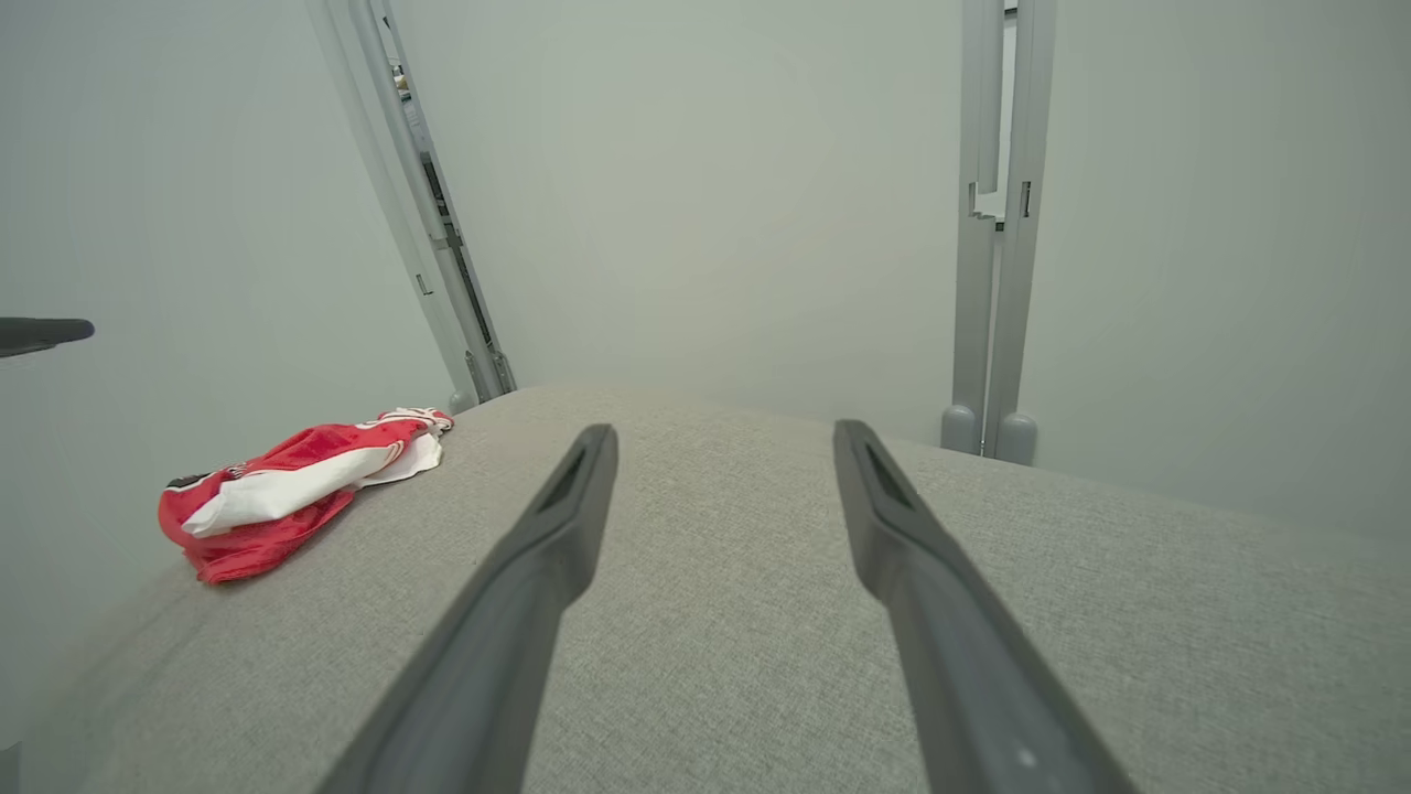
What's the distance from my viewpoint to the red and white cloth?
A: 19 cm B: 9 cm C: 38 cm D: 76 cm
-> C
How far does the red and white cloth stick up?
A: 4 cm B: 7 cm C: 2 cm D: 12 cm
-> A
